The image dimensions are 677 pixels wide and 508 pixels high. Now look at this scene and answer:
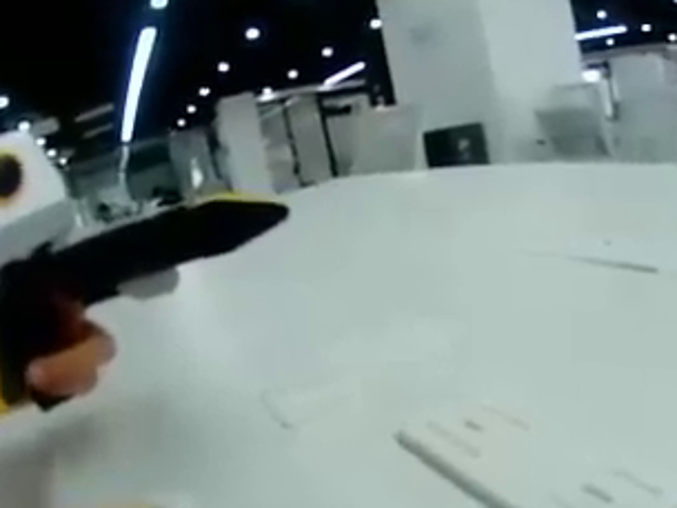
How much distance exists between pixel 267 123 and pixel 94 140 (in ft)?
6.92

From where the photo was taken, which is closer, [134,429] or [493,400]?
[493,400]

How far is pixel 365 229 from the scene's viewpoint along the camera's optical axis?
0.67 m

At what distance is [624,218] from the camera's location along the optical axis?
0.44 meters

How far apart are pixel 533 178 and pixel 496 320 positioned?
65.8cm

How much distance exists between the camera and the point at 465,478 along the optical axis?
0.483ft

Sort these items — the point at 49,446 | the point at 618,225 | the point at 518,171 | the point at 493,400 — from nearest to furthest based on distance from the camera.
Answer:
the point at 493,400
the point at 49,446
the point at 618,225
the point at 518,171

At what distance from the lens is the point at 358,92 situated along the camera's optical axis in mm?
5032

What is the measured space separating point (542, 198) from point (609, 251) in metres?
0.31

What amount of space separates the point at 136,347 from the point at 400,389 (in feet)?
0.89

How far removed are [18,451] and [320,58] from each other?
5485 millimetres

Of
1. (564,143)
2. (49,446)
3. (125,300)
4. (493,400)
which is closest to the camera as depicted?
(493,400)

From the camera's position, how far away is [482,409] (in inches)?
7.28

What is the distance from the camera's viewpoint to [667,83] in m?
1.79

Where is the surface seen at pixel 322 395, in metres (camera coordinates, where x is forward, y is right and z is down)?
(0.232, -0.009, 0.072)

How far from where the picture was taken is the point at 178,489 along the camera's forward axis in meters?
0.18

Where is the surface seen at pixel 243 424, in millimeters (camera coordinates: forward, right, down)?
(221, -50, 84)

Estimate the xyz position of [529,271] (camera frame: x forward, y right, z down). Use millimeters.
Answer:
(340, 147, 12)

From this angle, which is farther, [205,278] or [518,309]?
[205,278]

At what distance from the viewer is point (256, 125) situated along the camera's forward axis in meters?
5.29

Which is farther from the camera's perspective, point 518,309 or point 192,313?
point 192,313

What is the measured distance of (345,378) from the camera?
246 mm

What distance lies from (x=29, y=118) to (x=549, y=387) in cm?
567.1
